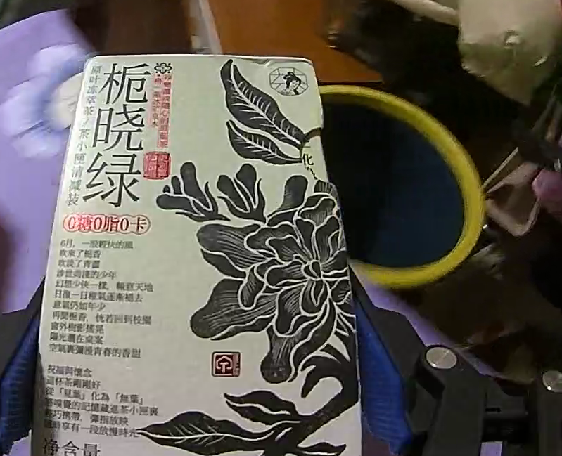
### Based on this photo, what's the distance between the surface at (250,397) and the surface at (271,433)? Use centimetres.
0.9

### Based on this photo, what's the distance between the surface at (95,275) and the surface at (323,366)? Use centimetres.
5.3

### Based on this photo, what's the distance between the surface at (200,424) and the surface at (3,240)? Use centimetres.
21.6

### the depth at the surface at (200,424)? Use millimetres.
80

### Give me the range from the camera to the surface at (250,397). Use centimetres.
8.4

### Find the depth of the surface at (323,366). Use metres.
0.090

